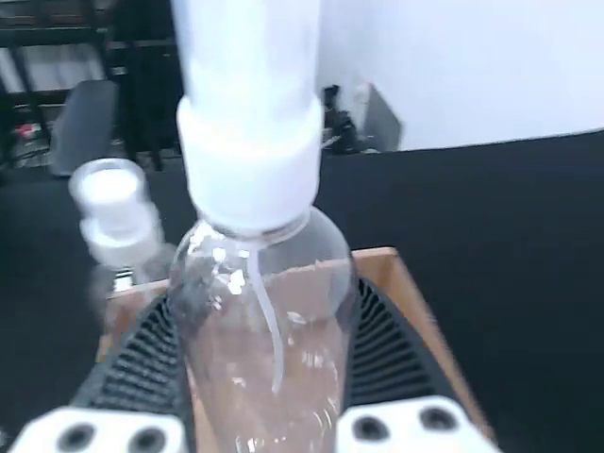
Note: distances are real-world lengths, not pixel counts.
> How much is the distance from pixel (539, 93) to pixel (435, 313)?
21 inches.
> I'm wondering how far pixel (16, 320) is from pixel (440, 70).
36 inches.
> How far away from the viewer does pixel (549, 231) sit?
13 inches.
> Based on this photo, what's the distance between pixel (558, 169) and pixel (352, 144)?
45 inches.
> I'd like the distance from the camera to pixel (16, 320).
11 inches.
